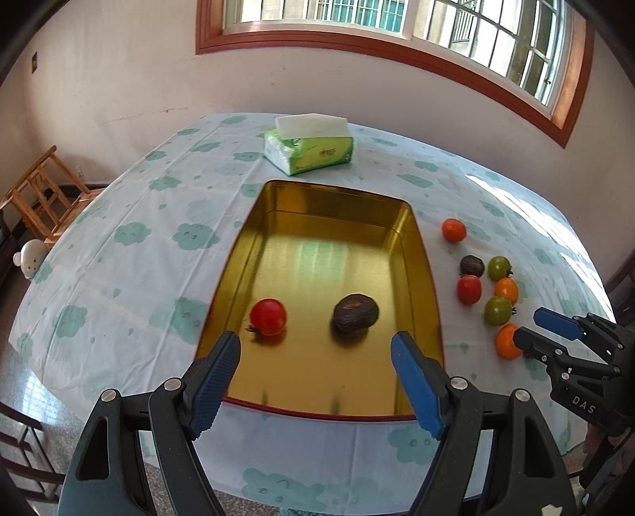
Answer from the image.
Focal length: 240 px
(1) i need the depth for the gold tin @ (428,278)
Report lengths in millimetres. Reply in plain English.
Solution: That's 205 mm.
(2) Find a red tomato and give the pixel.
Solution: (268,316)
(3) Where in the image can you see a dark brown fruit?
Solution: (356,312)
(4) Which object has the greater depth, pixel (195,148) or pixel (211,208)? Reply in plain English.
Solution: Pixel (195,148) is more distant.
